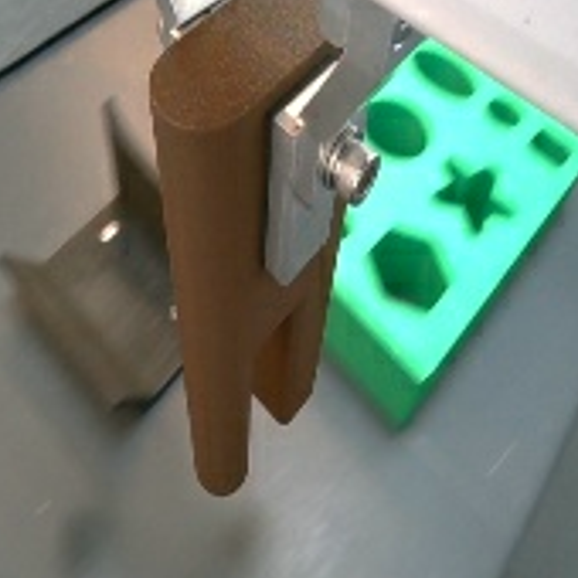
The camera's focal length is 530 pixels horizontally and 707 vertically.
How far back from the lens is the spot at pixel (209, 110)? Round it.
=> ~4 inches
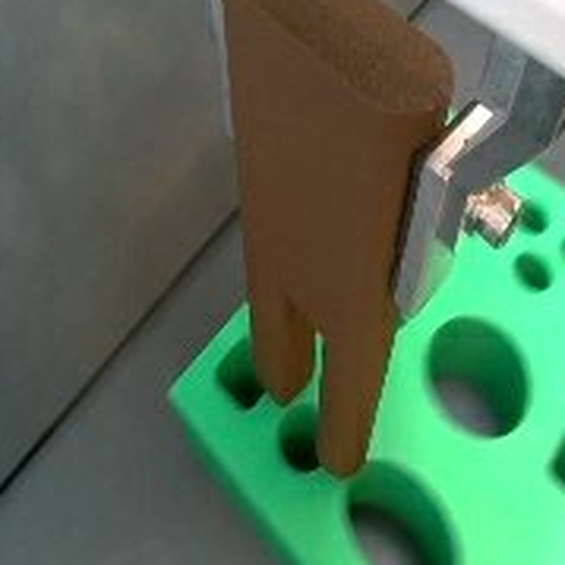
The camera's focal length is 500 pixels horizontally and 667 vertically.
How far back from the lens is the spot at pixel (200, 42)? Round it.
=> ~14 inches
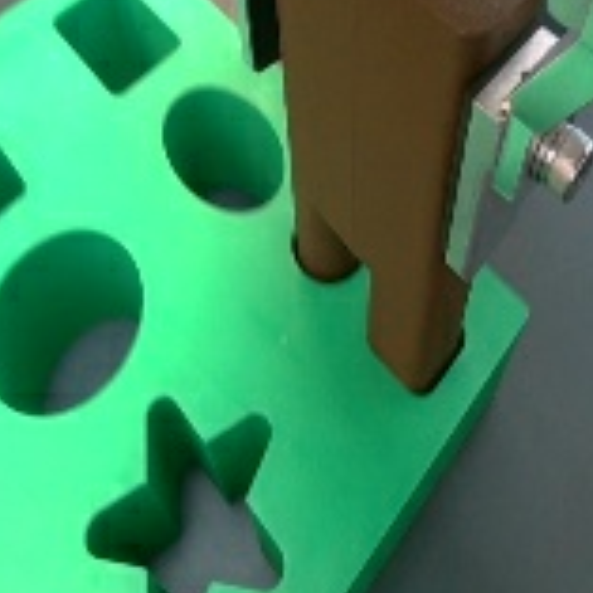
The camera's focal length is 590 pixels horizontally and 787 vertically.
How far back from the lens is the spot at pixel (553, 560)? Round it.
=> ~8 inches
